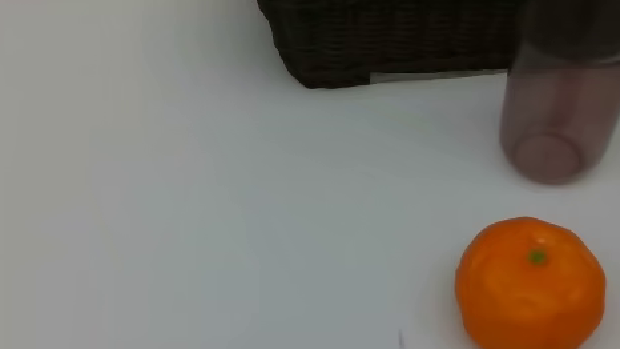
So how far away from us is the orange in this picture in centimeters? 39.2 cm.
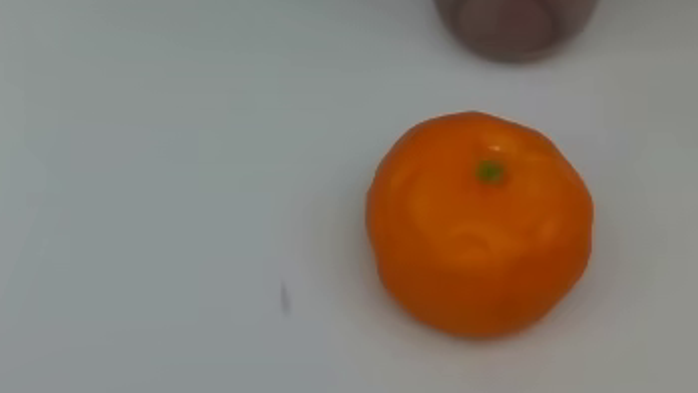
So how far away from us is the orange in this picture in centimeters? 39.2 cm.
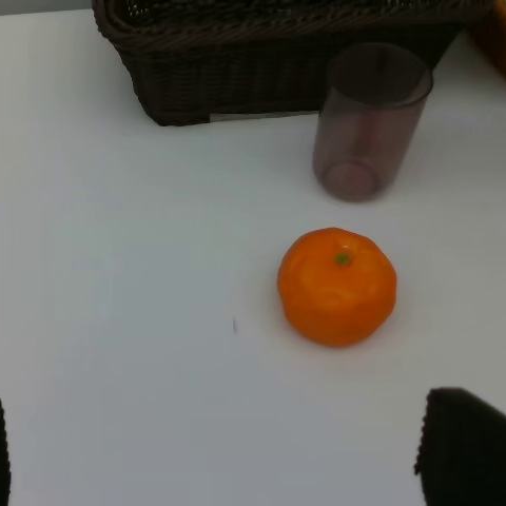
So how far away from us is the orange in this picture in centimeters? 39.2 cm.
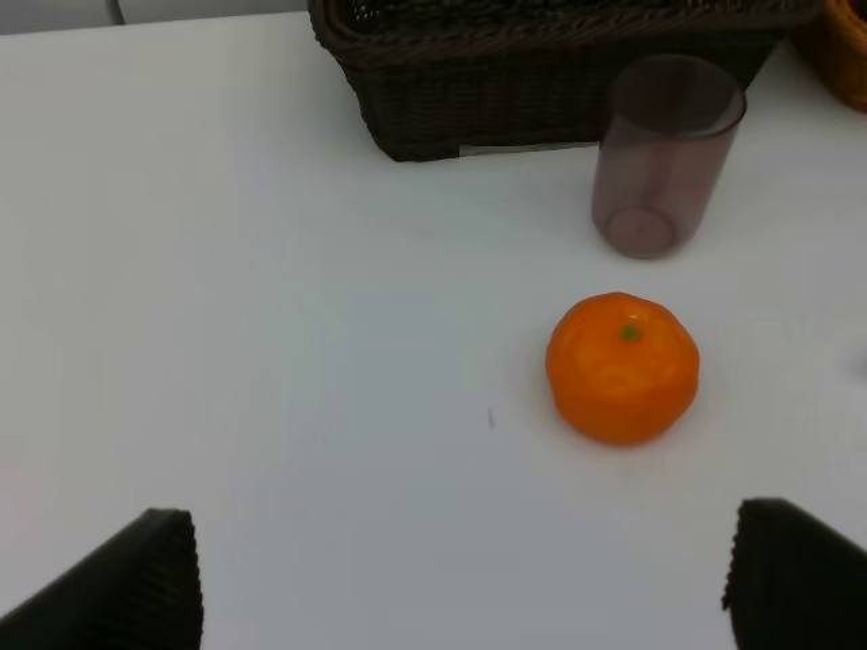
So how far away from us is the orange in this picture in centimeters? 39.2 cm.
